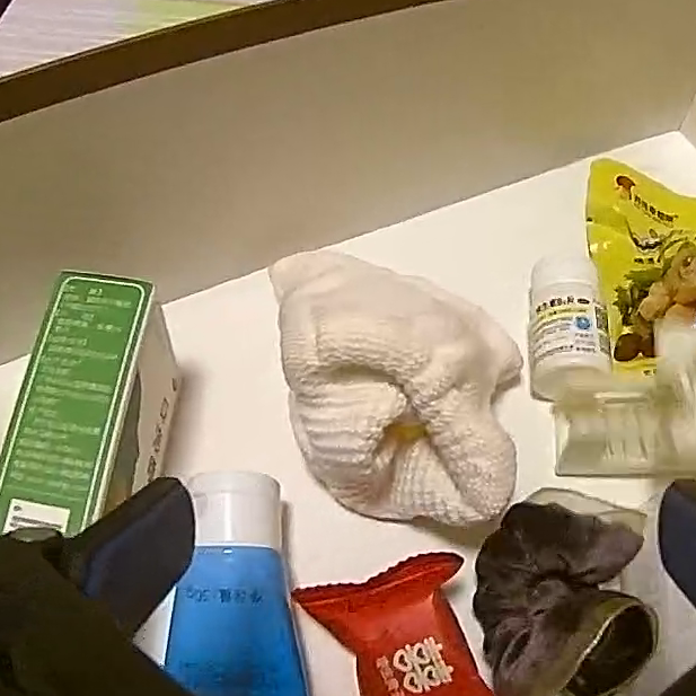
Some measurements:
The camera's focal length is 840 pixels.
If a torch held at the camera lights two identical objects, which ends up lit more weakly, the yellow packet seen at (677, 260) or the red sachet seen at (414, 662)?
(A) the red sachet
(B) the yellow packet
(B)
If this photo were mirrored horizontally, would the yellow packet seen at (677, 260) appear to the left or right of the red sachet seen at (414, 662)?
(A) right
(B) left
(B)
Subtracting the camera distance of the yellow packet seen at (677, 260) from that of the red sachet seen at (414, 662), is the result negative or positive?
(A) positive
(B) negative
(B)
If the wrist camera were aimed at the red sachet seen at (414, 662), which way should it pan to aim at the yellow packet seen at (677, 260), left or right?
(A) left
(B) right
(B)
